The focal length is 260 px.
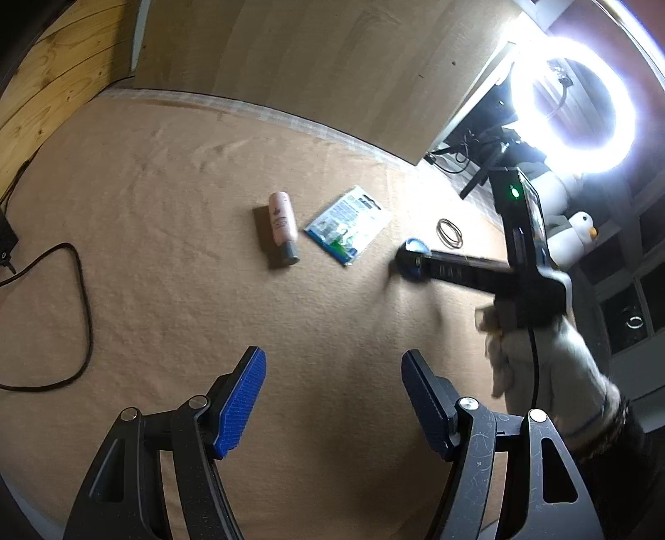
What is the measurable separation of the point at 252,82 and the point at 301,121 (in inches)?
4.20

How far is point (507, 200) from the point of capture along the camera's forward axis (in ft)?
0.486

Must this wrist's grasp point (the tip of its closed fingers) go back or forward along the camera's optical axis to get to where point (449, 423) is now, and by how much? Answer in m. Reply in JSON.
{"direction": "back", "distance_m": 0.066}

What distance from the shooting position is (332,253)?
242 millimetres

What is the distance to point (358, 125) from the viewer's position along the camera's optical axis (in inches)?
14.06

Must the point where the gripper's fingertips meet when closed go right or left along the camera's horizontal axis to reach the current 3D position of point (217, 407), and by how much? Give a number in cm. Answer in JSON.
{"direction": "left", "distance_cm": 3.8}

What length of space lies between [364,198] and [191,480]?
0.302 metres

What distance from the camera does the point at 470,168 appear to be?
0.534 meters

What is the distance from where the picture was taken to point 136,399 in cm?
12.3

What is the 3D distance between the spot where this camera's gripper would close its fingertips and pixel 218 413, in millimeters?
73

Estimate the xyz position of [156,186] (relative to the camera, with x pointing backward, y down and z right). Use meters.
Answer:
(-0.195, -0.095, -0.175)

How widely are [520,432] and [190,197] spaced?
28.0 cm

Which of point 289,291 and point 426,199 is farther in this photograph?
point 426,199

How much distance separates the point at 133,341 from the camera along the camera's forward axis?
0.139 m

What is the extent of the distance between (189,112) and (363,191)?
0.271 metres

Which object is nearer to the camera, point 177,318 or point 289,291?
point 177,318

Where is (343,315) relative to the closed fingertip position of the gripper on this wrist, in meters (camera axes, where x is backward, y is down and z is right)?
(-0.089, -0.006, 0.010)

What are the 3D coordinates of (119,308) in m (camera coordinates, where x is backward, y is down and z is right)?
(-0.142, 0.019, -0.160)

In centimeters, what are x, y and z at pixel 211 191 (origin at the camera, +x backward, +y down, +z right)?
(-21.9, -8.9, -11.9)

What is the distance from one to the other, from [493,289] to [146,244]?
0.276 metres

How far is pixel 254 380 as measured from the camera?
0.098m

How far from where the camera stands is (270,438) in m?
0.151

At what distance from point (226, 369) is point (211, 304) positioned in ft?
0.166

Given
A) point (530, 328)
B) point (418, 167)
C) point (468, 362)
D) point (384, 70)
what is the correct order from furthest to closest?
point (418, 167)
point (384, 70)
point (468, 362)
point (530, 328)

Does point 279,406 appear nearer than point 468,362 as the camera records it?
Yes

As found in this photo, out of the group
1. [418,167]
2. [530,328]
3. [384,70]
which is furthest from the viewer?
[418,167]

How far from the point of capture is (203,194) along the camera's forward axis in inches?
8.42
